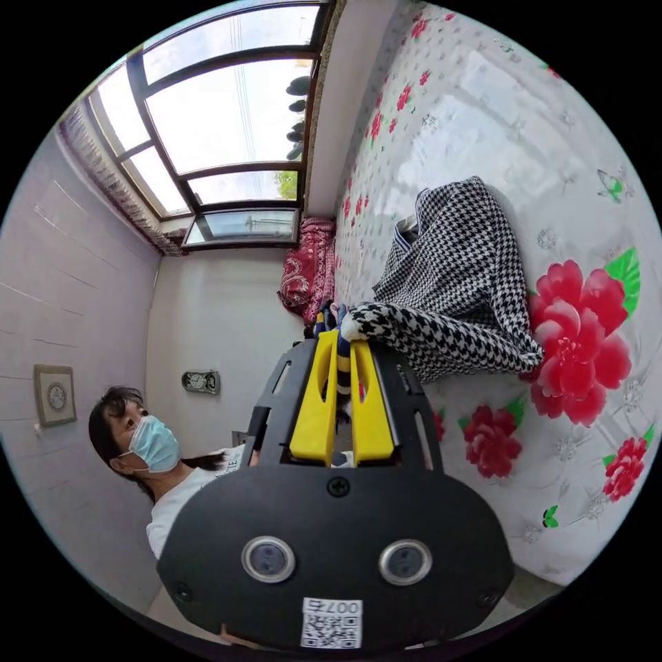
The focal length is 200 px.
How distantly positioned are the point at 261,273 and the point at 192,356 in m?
1.375

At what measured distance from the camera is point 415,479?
45 mm

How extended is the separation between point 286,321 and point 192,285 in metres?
1.412

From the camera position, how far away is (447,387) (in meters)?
0.320

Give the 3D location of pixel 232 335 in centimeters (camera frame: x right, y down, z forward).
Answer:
(-123.5, -4.1, 220.5)

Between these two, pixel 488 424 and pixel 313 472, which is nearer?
pixel 313 472

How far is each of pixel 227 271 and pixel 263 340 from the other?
3.426ft

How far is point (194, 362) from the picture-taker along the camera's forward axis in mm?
2103

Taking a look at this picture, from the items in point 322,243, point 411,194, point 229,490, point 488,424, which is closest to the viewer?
point 229,490

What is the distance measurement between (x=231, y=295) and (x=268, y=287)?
19.38 inches

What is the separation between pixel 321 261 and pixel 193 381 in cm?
210.1

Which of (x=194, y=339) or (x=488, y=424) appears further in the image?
(x=194, y=339)

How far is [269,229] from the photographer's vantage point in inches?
75.25

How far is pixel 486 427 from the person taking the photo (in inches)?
8.66

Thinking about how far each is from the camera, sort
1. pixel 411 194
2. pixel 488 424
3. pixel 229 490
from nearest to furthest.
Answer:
pixel 229 490
pixel 488 424
pixel 411 194

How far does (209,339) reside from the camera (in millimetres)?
2158

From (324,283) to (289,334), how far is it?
2.568 feet

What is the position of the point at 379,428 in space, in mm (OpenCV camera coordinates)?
(17, 33, 67)

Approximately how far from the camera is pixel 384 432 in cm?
6.6

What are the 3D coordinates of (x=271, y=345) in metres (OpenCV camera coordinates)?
(-0.737, 0.074, 2.262)

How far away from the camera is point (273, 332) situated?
2.274m

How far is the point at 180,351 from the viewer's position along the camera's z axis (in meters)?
2.078

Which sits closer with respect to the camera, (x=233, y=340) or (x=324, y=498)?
(x=324, y=498)
